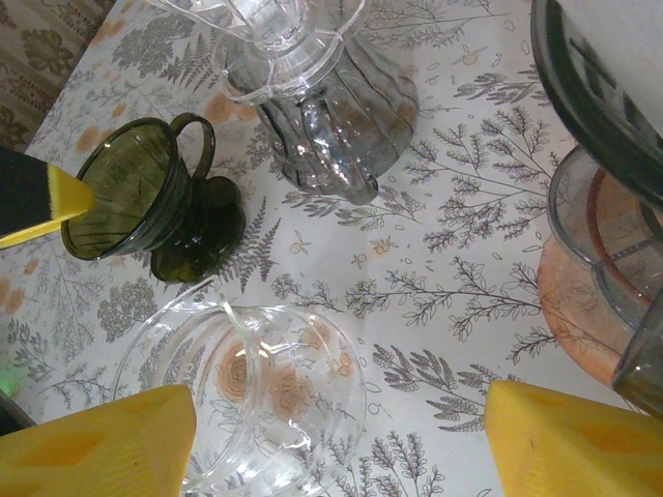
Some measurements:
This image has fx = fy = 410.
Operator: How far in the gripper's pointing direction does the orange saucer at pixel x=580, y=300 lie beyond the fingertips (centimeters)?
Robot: Close to 9.2 centimeters.
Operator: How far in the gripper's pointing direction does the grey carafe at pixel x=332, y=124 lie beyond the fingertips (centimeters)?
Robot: Close to 13.9 centimeters.
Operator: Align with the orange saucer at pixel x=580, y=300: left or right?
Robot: It's right for the orange saucer at pixel x=580, y=300.
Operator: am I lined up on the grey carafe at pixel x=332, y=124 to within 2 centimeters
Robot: no
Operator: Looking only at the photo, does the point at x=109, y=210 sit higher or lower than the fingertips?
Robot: The point at x=109, y=210 is higher in the photo.
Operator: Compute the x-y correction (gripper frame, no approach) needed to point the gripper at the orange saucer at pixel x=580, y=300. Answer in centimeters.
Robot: Go 11.7 centimeters right and 3.2 centimeters down.
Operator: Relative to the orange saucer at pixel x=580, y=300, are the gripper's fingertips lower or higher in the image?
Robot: The gripper's fingertips are lower in the image.
